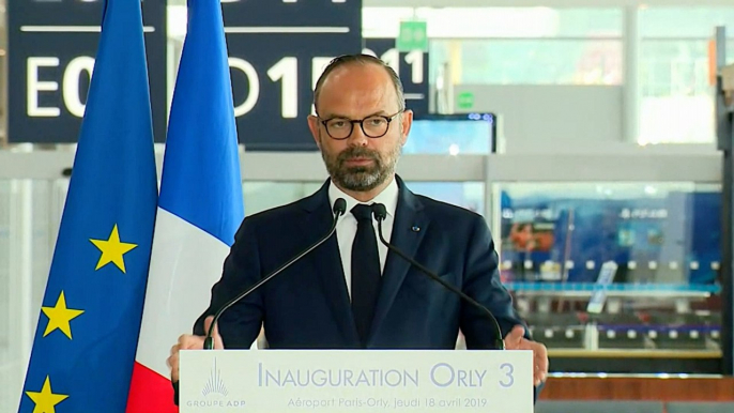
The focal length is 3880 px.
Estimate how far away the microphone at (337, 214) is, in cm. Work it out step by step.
Edge pixels: (205, 340), (345, 205)
True span across the view ≈ 27.9 cm
Span in the image = √((345 - 205)² + (340 - 205)²) = 194 px
Distance from the camera = focal length × true span / span in the image = 3880 × 27.9 / 194 = 558.0 cm
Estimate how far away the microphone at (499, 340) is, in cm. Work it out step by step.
Edge pixels: (373, 214), (503, 344)
True span across the view ≈ 26.5 cm
Span in the image = √((503 - 373)² + (344 - 214)²) = 184 px
Distance from the camera = focal length × true span / span in the image = 3880 × 26.5 / 184 = 558.8 cm
